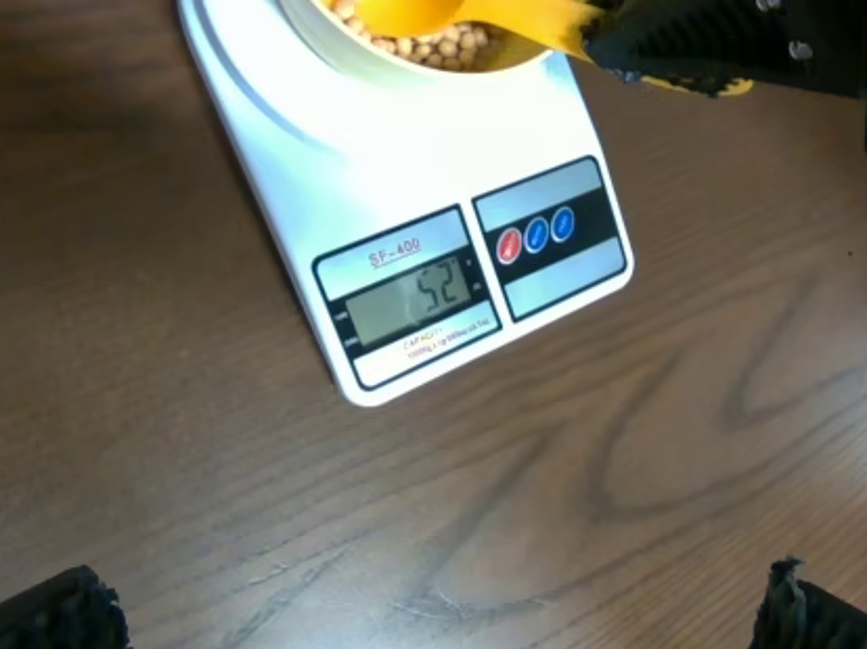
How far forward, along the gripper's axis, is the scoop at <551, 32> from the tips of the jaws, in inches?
6.9 inches.
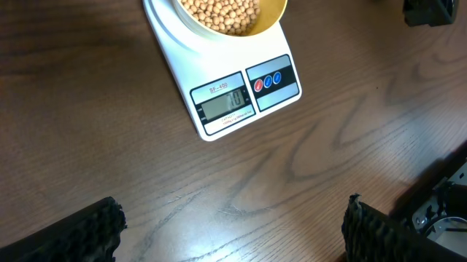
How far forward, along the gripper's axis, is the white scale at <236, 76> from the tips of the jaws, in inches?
8.1 inches.
